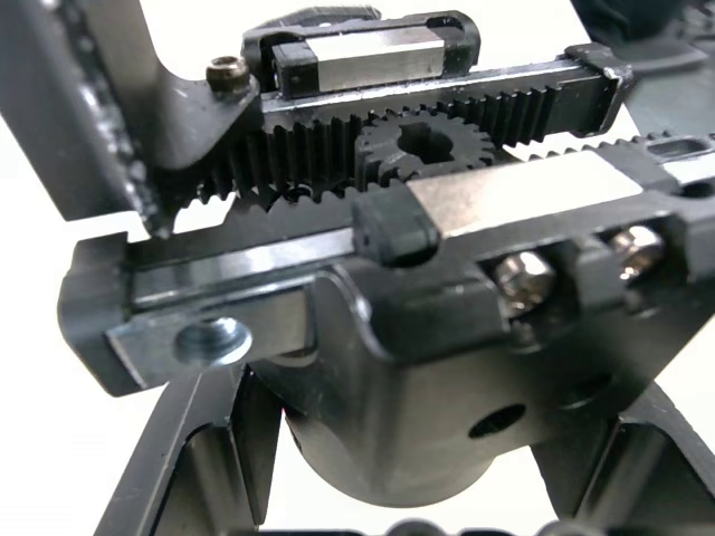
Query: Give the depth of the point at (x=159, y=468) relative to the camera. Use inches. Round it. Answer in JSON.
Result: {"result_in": 2}
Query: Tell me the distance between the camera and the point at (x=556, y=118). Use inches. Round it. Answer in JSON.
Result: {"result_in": 3}
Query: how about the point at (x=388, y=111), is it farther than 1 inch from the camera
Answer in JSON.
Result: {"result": true}
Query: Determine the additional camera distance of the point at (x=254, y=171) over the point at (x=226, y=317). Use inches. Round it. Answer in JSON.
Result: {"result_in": 1}
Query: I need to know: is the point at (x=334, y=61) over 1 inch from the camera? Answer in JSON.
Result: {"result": true}
